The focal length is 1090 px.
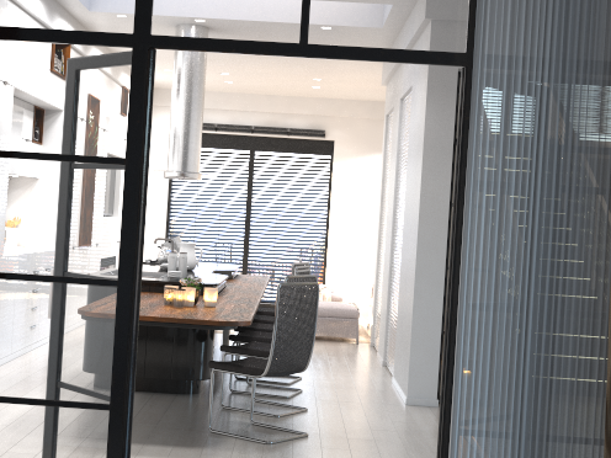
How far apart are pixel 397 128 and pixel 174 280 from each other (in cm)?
362

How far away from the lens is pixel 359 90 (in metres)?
15.8

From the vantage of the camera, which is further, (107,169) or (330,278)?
(330,278)

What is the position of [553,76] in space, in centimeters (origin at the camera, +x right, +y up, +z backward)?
(97, 59, -431)

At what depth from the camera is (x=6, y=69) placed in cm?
455

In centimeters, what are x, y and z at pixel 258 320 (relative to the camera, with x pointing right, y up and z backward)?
(-45, -86, -1025)

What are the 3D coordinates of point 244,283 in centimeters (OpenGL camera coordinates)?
(-57, -51, -1015)

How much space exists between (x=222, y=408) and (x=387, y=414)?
125 centimetres

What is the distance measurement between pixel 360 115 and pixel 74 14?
1267 centimetres

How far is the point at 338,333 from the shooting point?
1293cm

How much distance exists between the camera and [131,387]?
14.9ft

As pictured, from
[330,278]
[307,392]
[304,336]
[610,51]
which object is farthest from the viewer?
[330,278]

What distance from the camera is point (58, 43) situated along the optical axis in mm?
4555

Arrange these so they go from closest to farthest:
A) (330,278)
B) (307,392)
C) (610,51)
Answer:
(610,51), (307,392), (330,278)

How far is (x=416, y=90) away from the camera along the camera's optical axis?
950cm

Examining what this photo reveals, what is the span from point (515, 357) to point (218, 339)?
5.03 metres

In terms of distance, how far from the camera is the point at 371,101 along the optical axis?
17.1 metres

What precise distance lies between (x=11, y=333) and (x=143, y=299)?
300 cm

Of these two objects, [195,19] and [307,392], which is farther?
[307,392]

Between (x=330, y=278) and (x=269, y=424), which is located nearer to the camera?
(x=269, y=424)

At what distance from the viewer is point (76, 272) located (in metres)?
4.56

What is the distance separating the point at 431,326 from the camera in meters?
8.77

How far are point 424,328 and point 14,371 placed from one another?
473cm
